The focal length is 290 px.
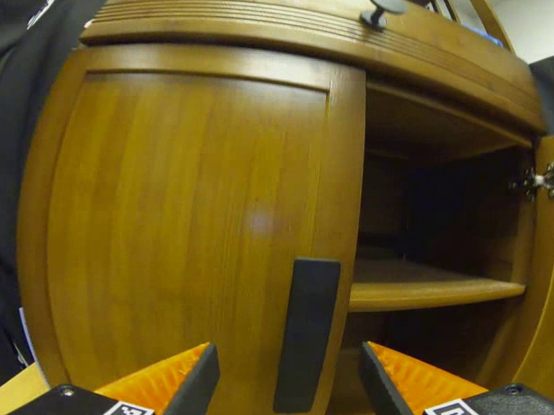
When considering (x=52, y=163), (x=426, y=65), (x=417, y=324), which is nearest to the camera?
(x=52, y=163)

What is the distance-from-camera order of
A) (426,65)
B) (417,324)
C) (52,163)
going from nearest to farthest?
(52,163) < (426,65) < (417,324)

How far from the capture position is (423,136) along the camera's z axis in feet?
1.14

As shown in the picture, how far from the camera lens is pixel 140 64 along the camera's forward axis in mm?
187

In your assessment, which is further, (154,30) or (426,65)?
(426,65)

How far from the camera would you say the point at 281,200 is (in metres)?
0.21

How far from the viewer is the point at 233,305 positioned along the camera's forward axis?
0.20 m

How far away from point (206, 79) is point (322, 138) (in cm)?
10.4

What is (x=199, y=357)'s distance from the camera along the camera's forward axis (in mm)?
125

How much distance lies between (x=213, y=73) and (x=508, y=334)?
0.46 meters

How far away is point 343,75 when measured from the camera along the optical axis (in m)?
0.21

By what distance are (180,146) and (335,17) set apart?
19.7cm

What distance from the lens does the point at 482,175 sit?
35.2 cm

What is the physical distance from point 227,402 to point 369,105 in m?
0.36

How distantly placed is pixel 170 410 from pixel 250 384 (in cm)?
15.6

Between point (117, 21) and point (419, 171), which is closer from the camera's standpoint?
point (117, 21)

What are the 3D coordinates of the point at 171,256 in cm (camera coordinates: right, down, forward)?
(-7.6, 4.0, 19.4)

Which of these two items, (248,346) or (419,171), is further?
(419,171)

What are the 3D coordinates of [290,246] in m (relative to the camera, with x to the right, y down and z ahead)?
(0.010, 0.033, 0.207)

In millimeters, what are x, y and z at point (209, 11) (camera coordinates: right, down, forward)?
(-63, -199, 195)

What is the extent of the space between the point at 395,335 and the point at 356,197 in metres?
0.50

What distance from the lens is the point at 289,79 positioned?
20.4 centimetres

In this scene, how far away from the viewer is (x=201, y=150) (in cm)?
19.7
